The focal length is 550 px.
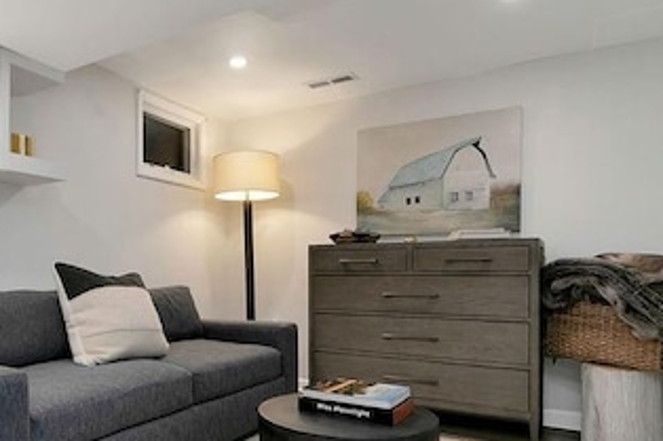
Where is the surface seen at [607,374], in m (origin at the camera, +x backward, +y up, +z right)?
(-3.04, -0.79, 1.31)

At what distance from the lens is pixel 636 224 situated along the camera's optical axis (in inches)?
139

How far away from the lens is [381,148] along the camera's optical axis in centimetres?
408

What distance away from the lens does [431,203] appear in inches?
153

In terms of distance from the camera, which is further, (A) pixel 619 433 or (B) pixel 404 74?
(B) pixel 404 74

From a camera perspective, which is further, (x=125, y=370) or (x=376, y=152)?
(x=376, y=152)

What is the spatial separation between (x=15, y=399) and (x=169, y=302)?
5.51ft

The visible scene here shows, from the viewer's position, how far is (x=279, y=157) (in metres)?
4.40

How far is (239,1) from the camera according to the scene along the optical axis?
234 cm

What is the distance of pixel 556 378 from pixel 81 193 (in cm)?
306

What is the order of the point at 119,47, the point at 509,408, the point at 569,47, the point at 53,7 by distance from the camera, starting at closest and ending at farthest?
1. the point at 53,7
2. the point at 119,47
3. the point at 509,408
4. the point at 569,47

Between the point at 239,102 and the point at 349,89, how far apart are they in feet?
2.63

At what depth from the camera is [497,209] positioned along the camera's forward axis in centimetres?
376

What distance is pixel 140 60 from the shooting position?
3.24 metres

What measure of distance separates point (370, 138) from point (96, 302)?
2337 mm

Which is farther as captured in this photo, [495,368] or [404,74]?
[404,74]

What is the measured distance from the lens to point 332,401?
6.73 ft

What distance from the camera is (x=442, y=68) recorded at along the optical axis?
149 inches

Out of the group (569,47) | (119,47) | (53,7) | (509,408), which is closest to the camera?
(53,7)

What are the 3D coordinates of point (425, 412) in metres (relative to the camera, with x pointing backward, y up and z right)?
(-2.17, -0.74, 0.34)

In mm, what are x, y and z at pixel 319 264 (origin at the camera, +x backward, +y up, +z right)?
(-3630, -298, -107)

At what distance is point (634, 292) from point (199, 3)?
94.0 inches

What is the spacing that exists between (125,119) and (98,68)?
1.21 feet
